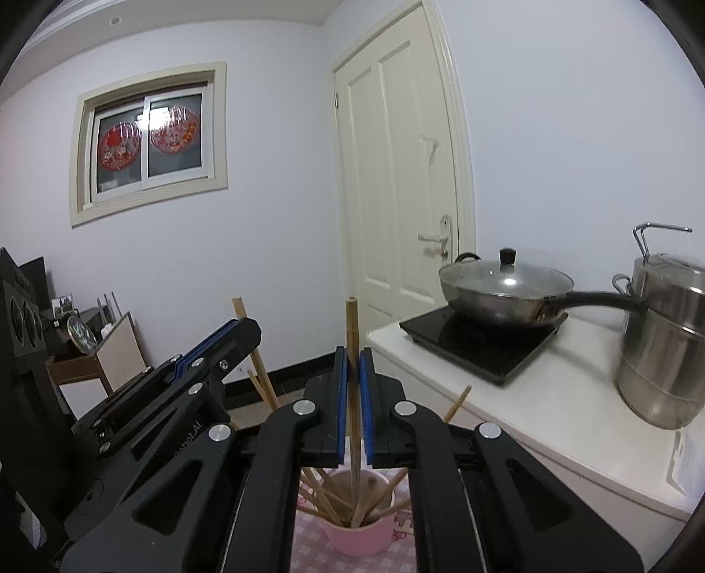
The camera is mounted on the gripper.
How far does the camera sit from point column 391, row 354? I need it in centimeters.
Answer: That's 56.4 centimeters.
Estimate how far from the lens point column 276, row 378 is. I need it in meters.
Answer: 1.710 meters.
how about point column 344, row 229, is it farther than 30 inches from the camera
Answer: Yep.
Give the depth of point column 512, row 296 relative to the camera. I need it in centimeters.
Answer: It's 41.4 centimeters away.
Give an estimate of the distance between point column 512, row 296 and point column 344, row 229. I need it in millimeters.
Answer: Somewhere around 1361 millimeters.
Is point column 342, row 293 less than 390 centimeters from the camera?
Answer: Yep.
